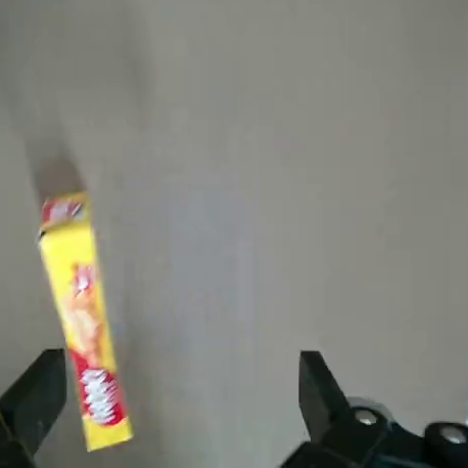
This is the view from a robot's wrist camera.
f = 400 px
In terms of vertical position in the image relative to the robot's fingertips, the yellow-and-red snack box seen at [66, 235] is further up.
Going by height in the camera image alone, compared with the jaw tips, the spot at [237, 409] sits lower.
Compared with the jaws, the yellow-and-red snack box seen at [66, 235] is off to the left.
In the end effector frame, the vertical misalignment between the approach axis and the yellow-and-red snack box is 1.2 inches up.
